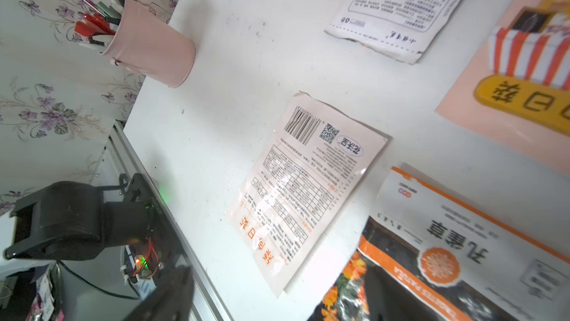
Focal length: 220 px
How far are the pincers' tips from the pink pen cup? 36.5 centimetres
